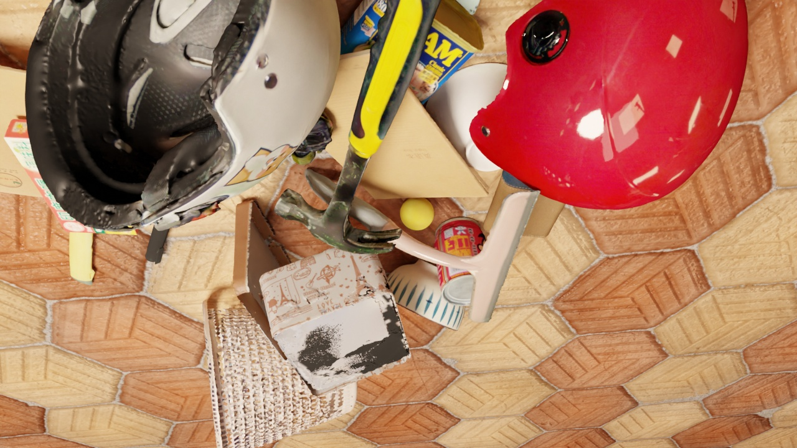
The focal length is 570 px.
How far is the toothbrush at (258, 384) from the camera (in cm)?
102.6
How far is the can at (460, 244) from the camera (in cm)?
71.0
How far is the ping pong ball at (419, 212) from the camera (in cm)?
67.6
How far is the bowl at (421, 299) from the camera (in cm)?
76.2
